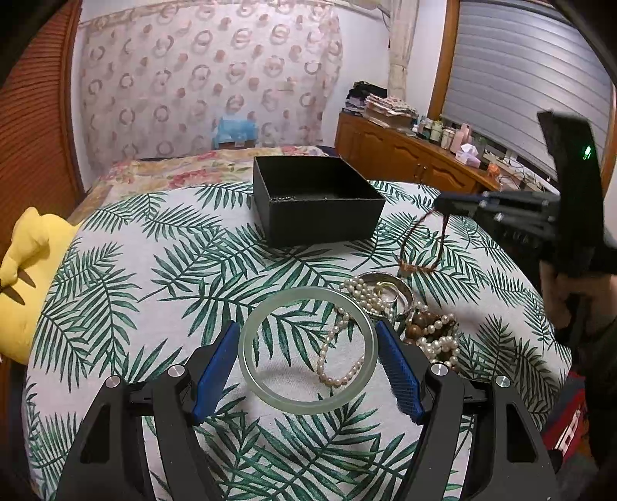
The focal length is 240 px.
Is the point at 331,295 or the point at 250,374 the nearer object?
the point at 250,374

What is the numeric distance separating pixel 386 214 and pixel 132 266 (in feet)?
1.107

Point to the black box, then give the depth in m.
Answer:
[314,200], 0.218 m

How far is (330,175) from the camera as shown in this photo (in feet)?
1.104

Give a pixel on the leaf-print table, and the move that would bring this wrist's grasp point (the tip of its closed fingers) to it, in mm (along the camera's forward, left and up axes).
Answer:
[154, 269], offset (71, 154, 27)

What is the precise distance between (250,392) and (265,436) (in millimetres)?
33

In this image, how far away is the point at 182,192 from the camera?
308mm

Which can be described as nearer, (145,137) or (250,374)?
(250,374)

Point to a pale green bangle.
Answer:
(306,351)

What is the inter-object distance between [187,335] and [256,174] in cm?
20.0

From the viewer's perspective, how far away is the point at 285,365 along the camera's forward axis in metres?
0.159

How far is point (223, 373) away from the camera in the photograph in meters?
0.087

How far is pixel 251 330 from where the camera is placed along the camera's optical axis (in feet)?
0.412

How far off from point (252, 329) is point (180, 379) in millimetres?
63

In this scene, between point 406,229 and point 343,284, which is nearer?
point 343,284

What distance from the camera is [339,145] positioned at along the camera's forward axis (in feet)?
7.006

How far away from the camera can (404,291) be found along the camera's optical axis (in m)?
0.226

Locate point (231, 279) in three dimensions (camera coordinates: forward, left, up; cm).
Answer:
(20.9, 7.0, -1.6)

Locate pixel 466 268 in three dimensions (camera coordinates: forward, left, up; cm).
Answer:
(27.5, -21.8, -0.8)

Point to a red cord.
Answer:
(418,246)

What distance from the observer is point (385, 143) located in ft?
5.134
